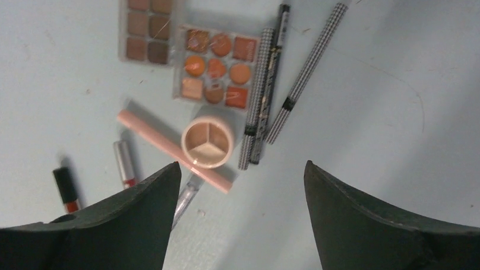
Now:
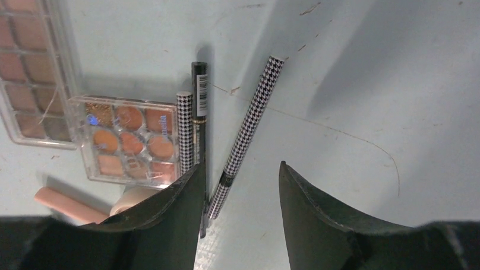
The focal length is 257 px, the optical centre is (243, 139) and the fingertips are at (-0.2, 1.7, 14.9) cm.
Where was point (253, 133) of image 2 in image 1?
[315, 66]
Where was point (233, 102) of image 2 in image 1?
[302, 41]
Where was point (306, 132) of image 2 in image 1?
[354, 68]
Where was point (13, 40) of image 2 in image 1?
out of view
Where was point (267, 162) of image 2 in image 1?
[321, 93]
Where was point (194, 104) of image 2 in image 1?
[276, 36]
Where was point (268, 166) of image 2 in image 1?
[321, 97]
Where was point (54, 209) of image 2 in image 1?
[131, 127]
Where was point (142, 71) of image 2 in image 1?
[239, 9]
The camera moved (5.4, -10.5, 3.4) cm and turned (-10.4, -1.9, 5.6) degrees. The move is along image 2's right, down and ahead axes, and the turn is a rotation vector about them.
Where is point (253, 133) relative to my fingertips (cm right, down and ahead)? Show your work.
Match in image 1: (315, 66)
Lens distortion: small
With the camera's turn undone = (315, 66) rotated by (10.4, 1.9, -5.6) degrees = (320, 3)
Parallax in y = 3 - 133 = -130 px
Pixels from centre = 3 - 139 = -136 px
Depth = (focal length * move down - pixels from centre * move ahead) / parallax = (257 * (-10.5) - (-136) * 3.4) / (-130) = (-2698.5 - (-462.4)) / (-130) = -2236.1 / (-130) = 17.2 cm
Right of the camera = (x - centre x) * depth / focal length = (253 - 243) * 17.2 / 257 = 0.7 cm
Down from the camera = (y - centre y) * depth / focal length = (133 - 139) * 17.2 / 257 = -0.4 cm
Offset = (right, down, depth) - fingertips = (0.7, -0.4, 17.2) - (-0.2, 1.7, 14.9) = (0.9, -2.1, 2.3) cm
Between the fingers? no
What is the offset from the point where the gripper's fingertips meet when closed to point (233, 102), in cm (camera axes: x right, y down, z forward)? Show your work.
Match in image 1: (302, 41)
Lens distortion: small
With the camera's turn undone = (302, 41) rotated by (10.4, 1.9, -5.6) degrees = (304, -25)
Parallax in y = -25 - 102 = -127 px
Pixels from centre = -25 - 139 = -164 px
Depth = (focal length * move down - pixels from centre * move ahead) / parallax = (257 * (-10.5) - (-164) * 3.4) / (-127) = (-2698.5 - (-557.6)) / (-127) = -2140.9 / (-127) = 16.9 cm
Right of the camera = (x - centre x) * depth / focal length = (233 - 243) * 16.9 / 257 = -0.7 cm
Down from the camera = (y - centre y) * depth / focal length = (102 - 139) * 16.9 / 257 = -2.4 cm
Offset = (right, down, depth) - fingertips = (-0.7, -2.4, 16.9) - (-0.2, 1.7, 14.9) = (-0.5, -4.1, 2.0) cm
Between the fingers? no
